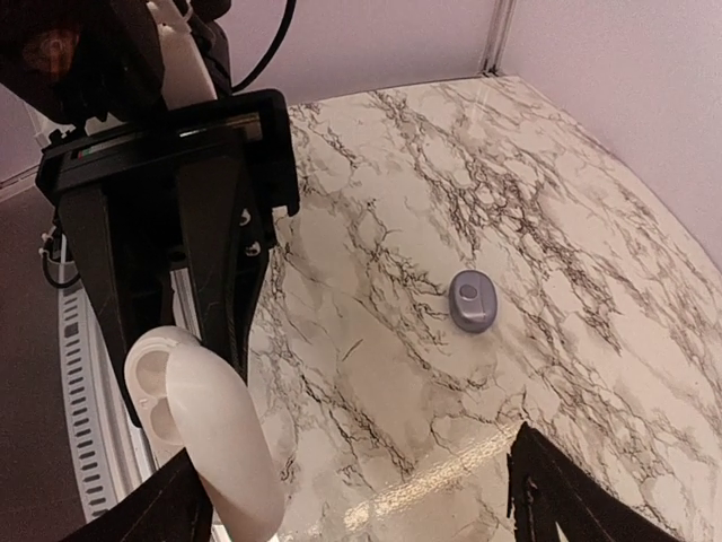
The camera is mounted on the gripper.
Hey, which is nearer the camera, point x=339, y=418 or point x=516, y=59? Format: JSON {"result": "point x=339, y=418"}
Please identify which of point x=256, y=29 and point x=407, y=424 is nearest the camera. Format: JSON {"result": "point x=407, y=424"}
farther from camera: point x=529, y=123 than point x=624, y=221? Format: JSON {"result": true}
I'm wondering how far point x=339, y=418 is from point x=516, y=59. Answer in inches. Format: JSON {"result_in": 31.1}
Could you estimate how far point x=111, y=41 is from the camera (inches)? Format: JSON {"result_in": 2.4}
